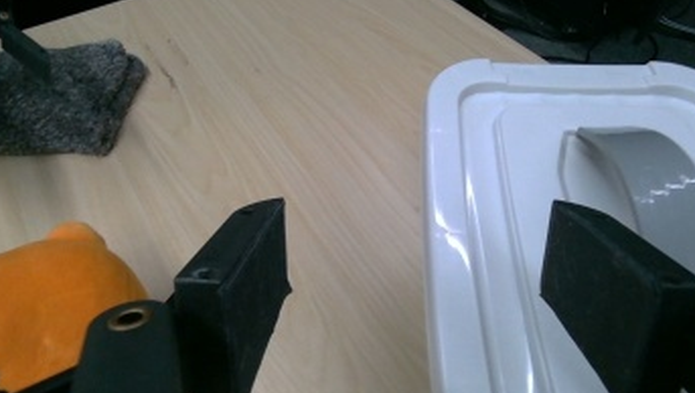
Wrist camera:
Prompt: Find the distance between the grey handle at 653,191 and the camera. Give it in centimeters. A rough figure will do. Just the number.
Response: 15

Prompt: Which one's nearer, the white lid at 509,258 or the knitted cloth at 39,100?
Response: white lid

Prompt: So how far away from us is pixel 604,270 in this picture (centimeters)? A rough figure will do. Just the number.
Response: 8

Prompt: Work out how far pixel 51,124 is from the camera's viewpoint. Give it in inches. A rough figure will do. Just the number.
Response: 16

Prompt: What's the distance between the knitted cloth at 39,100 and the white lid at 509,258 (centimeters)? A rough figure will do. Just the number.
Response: 41

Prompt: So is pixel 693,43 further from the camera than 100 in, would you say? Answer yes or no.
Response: no

